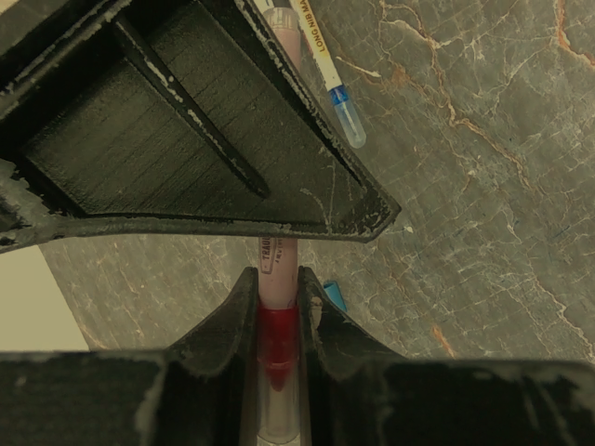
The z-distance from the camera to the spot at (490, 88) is 24.0 cm.
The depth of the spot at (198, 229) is 9.3 cm.
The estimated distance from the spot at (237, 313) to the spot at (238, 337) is 1.4 cm.
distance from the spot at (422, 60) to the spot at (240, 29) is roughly 19.6 cm
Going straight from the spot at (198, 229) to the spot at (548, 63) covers 22.6 cm.
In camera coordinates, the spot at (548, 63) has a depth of 22.3 cm.
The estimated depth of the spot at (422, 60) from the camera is 25.3 cm.
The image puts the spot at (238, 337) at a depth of 8.3 cm.
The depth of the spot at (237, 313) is 9.6 cm.
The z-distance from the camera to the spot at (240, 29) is 8.9 cm.
